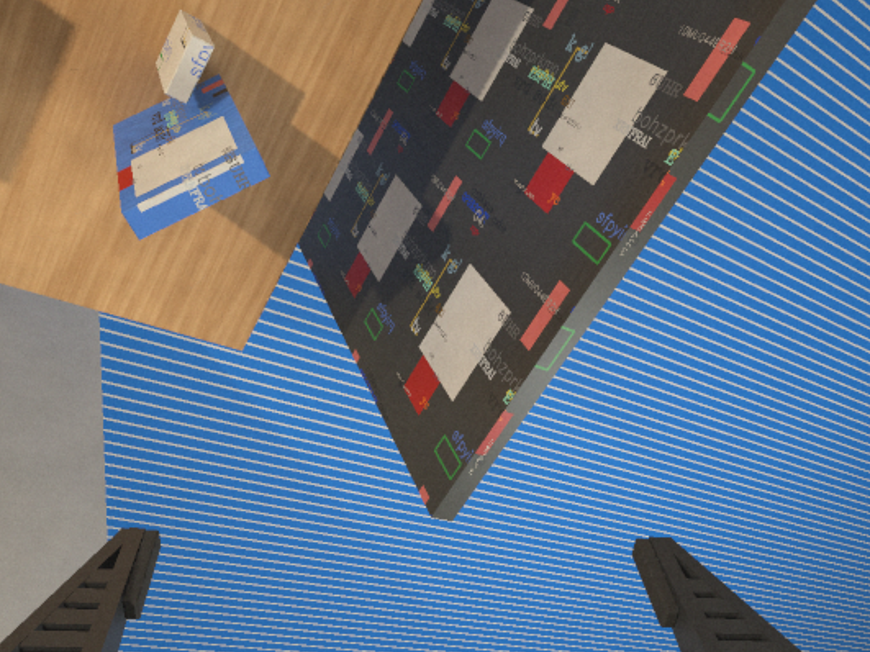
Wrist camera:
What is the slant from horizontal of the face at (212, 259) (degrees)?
0 deg.
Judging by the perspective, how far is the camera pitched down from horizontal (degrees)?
51 deg.
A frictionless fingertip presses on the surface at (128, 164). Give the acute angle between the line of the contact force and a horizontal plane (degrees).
0 deg.
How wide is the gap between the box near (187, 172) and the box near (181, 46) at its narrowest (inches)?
0.5 in.
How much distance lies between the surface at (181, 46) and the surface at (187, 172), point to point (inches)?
3.5 in.
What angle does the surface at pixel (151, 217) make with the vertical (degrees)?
90 deg.
